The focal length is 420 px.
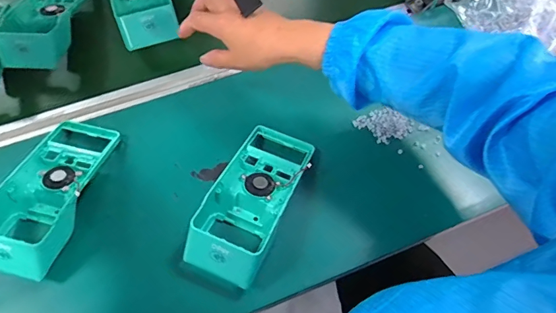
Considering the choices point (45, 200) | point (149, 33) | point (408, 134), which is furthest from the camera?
point (149, 33)

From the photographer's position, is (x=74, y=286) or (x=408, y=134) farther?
(x=408, y=134)

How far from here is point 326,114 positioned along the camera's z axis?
21.92 inches

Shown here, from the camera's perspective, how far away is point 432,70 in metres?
0.377

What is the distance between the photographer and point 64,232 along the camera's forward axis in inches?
17.66

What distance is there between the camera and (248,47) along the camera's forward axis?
44.8cm

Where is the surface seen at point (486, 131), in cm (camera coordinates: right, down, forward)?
(17.7, -2.1, 35.9)

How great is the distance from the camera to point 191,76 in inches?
22.98

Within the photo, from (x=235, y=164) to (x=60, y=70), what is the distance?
30.6 cm

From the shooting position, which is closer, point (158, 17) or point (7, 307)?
point (7, 307)

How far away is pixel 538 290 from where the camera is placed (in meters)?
0.241

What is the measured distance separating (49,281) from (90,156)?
144 millimetres

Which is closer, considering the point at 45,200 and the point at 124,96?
the point at 45,200

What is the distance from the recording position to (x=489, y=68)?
1.126ft

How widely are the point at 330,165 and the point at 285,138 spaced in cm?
6.5

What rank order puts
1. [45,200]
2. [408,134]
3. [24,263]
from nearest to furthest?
[24,263] → [45,200] → [408,134]

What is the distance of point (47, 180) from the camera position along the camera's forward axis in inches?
18.92

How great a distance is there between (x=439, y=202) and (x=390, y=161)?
0.076 meters

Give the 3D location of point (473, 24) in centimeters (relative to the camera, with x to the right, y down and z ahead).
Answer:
(28.8, -19.5, 62.4)

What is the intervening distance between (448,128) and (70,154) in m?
0.420

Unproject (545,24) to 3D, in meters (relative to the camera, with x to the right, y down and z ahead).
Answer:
(0.354, -0.175, 0.560)

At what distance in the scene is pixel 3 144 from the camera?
1.781 ft

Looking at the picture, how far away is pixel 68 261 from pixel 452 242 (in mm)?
553
